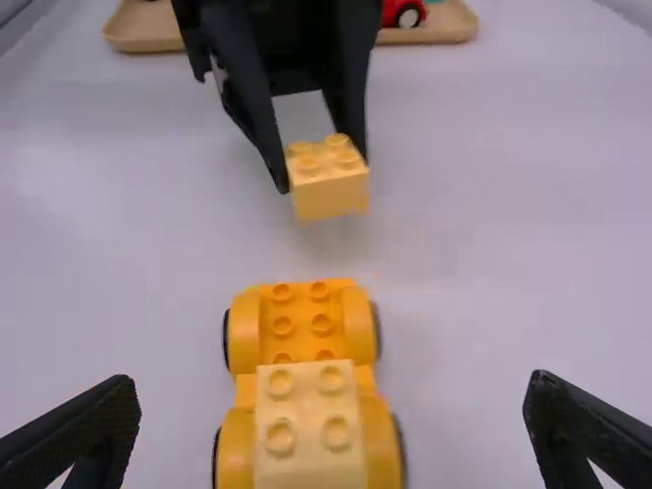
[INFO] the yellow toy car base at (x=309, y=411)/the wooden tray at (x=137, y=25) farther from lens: The wooden tray.
